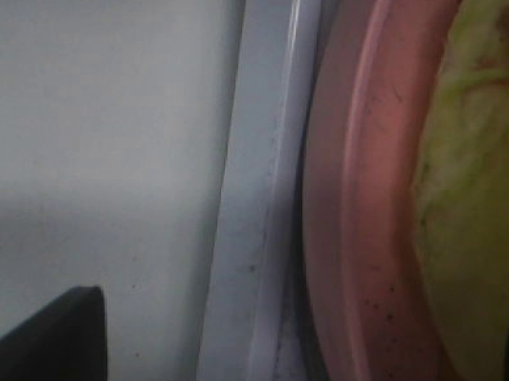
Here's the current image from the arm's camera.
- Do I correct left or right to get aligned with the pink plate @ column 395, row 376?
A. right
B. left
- A
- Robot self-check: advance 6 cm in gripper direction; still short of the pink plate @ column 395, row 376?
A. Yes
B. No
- B
